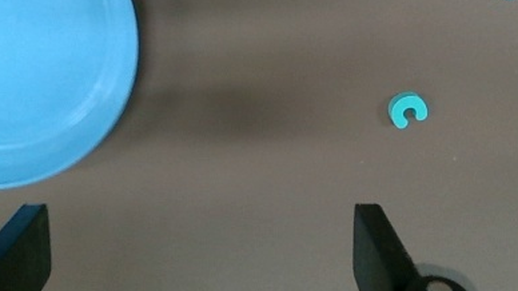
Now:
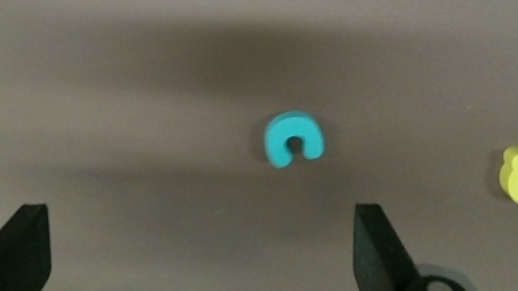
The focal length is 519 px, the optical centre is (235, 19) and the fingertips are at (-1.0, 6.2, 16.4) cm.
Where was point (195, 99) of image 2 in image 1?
[342, 92]
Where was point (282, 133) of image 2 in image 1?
[400, 107]
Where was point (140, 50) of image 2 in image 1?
[302, 63]
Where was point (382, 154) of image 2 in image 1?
[464, 109]
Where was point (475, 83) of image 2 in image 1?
out of view
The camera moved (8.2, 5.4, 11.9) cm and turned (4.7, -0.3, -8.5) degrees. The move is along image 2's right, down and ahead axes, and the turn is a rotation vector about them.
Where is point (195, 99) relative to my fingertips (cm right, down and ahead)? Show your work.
Match in image 1: (342, 92)
Lens distortion: small
Without the rotation = (342, 92) rotated by (-4.7, 0.3, 8.5) degrees = (331, 152)
Parallax in x = 331 − 195 = 136 px
Pixels from centre = 331 − 235 = 96 px
Depth = (focal length × move right − pixels from centre × move ahead) / parallax = (519 × 8.2 − 96 × 11.9) / 136 = (4255.8 − 1142.4) / 136 = 3113.4 / 136 = 22.9 cm
Right of the camera = (x − centre x) × depth / focal length = (195 − 235) × 22.9 / 519 = -1.8 cm
Down from the camera = (y − centre y) × depth / focal length = (99 − 19) × 22.9 / 519 = 3.5 cm
Offset = (right, down, depth) − fingertips = (-1.8, 3.5, 22.9) − (-1.0, 6.2, 16.4) = (-0.8, -2.7, 6.5) cm
Would the fingertips close on that exact spot? no
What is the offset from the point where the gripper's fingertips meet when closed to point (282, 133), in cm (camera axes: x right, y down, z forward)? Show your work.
Match in image 1: (400, 107)
Lens distortion: small
Without the rotation = (400, 107) rotated by (-4.7, 0.3, 8.5) degrees = (388, 176)
Parallax in x = 388 − 282 = 106 px
Pixels from centre = 388 − 235 = 153 px
Depth = (focal length × move right − pixels from centre × move ahead) / parallax = (519 × 8.2 − 153 × 11.9) / 106 = (4255.8 − 1820.7) / 106 = 2435.1 / 106 = 23.0 cm
Right of the camera = (x − centre x) × depth / focal length = (282 − 235) × 23.0 / 519 = 2.1 cm
Down from the camera = (y − centre y) × depth / focal length = (133 − 19) × 23.0 / 519 = 5.1 cm
Offset = (right, down, depth) − fingertips = (2.1, 5.1, 23.0) − (-1.0, 6.2, 16.4) = (3.1, -1.1, 6.6) cm
Would the fingertips close on that exact spot? no
